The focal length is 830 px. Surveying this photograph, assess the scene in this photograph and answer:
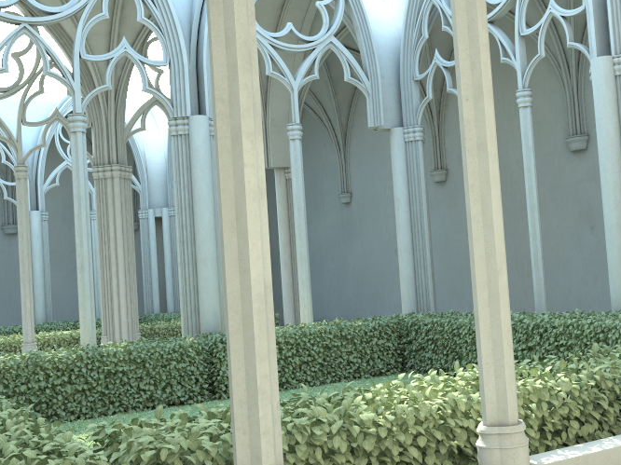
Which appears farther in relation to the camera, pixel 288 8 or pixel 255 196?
pixel 288 8

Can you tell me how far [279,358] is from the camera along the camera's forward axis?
11.7 m

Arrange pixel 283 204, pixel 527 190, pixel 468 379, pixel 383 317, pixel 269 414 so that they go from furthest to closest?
pixel 283 204 → pixel 383 317 → pixel 527 190 → pixel 468 379 → pixel 269 414

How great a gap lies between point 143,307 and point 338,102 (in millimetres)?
10863

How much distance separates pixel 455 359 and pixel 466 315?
2.17ft

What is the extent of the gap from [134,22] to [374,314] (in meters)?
10.8

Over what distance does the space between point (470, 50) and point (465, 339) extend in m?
7.69

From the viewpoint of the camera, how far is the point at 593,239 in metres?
15.9

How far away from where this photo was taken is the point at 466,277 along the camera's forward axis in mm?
19433

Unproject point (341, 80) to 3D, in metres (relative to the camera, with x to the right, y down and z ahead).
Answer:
(0.88, -4.25, 23.13)

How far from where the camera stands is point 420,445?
4.12m

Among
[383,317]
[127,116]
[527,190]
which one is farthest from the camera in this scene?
[127,116]

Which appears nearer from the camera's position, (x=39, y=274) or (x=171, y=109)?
(x=171, y=109)

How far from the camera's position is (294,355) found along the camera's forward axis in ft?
38.5

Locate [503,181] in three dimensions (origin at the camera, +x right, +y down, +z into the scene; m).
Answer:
(4.31, -1.14, 18.16)

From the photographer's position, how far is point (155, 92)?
12.1 meters

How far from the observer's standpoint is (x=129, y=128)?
1670 cm

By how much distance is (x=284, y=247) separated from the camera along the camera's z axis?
58.9 ft

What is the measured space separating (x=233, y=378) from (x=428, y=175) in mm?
17757

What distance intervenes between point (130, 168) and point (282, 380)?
687 cm

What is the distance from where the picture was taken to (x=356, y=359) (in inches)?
474

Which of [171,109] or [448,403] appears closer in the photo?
[448,403]

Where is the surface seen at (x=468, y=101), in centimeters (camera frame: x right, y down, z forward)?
(77, -64, 401)
